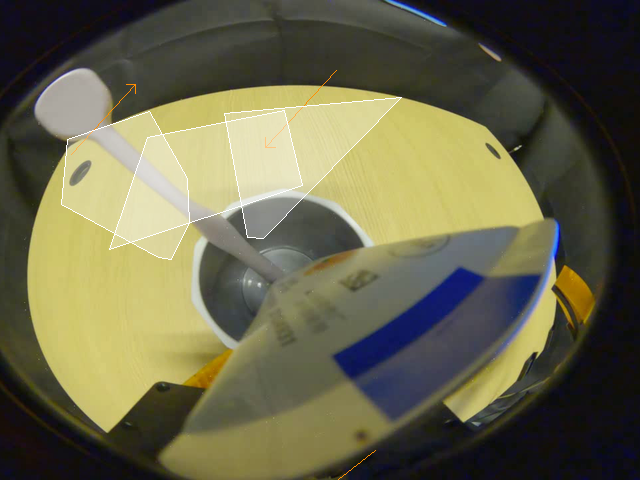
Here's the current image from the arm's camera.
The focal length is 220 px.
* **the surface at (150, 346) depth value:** 0.141 metres.
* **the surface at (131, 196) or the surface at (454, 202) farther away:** The surface at (454, 202).
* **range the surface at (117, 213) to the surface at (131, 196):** 0.034 metres.
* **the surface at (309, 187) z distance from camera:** 0.224 metres.
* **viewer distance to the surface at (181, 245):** 0.182 metres.
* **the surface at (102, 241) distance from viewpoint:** 0.161 metres.
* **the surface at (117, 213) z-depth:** 0.175 metres.
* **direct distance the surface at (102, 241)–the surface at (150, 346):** 0.163 metres.
